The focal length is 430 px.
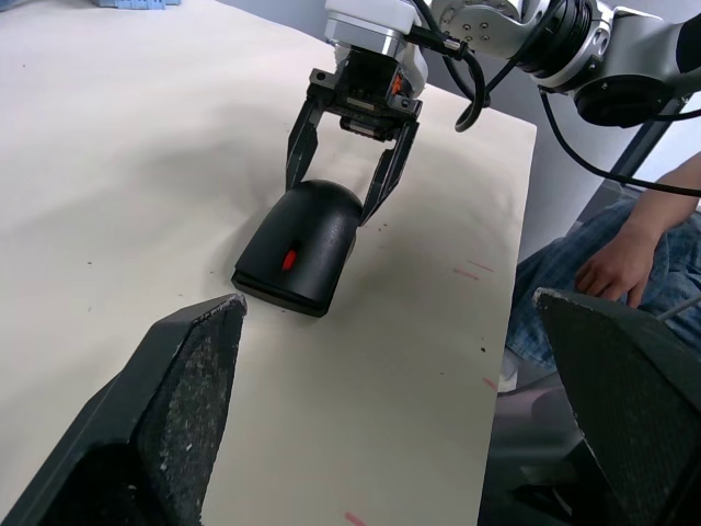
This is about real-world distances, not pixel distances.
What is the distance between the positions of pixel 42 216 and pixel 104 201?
36mm

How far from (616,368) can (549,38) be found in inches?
11.75

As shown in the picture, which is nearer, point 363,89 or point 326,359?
point 326,359

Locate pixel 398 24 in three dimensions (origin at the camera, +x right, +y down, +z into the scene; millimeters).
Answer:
(22, -120, 217)

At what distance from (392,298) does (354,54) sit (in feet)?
0.506

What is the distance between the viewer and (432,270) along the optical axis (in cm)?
30.9

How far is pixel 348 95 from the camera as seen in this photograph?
0.282 metres

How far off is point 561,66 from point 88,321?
350mm

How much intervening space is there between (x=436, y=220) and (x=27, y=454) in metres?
0.302

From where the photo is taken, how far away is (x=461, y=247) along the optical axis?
344mm

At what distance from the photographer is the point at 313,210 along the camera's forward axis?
271mm

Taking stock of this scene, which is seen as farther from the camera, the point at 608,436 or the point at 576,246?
the point at 576,246

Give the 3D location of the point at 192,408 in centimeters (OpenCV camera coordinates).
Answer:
(-2.7, 2.4, 7.1)

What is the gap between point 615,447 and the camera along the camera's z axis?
0.074m

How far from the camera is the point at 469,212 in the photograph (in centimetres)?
39.6

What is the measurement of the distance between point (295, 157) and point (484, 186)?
0.758 ft

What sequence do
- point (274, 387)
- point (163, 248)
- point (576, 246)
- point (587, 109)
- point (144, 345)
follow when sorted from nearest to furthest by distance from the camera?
point (144, 345), point (274, 387), point (163, 248), point (587, 109), point (576, 246)

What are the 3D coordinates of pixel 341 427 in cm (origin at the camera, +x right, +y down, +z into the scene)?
(-0.6, 7.4, 19.4)

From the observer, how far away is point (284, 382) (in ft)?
0.670

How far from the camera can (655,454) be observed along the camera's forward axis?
6.5 cm

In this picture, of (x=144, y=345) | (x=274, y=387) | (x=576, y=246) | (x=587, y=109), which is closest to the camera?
(x=144, y=345)

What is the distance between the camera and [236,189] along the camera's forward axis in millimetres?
321

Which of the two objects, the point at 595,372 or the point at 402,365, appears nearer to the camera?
the point at 595,372
